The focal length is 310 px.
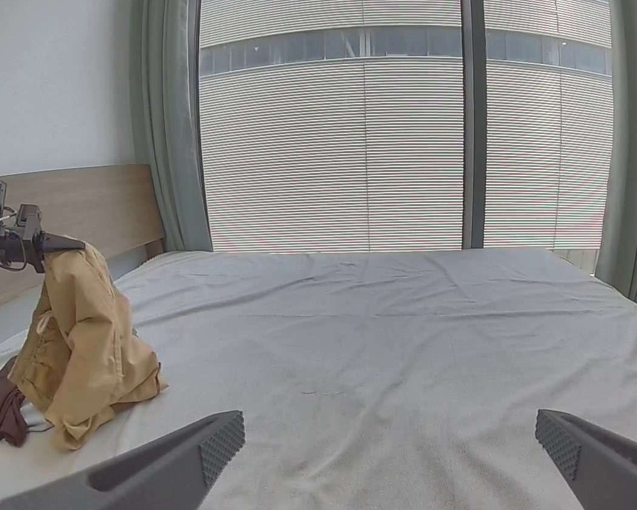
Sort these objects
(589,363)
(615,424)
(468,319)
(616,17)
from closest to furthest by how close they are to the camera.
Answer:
(615,424) → (589,363) → (468,319) → (616,17)

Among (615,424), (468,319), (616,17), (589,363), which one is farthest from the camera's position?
(616,17)

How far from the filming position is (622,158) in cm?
99.6

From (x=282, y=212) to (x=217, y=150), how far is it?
49.1 centimetres

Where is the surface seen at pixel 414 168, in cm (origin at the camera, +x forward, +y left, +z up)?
(146.8, -46.0, 42.9)

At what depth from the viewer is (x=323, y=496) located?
1.121 ft

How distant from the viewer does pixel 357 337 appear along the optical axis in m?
0.713

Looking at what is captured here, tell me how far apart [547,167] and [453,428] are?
1.394m

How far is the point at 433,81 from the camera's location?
1.348 metres

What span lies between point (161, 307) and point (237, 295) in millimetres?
251

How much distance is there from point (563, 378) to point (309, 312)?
639 millimetres

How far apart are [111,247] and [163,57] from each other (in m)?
0.935

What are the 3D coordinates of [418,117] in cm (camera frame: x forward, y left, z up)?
(140.5, -46.3, 67.3)

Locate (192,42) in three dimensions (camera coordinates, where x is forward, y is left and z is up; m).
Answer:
(1.501, 0.726, 1.125)

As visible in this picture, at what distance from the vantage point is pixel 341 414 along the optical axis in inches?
19.02

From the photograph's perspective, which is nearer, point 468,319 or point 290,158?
point 468,319

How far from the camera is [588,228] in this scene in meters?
1.220

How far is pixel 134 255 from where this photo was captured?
1.509 metres

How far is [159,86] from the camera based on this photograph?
1432 mm

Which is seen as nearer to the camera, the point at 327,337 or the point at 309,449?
the point at 309,449

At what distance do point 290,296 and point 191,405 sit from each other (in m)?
0.495

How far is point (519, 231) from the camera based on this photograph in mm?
1322
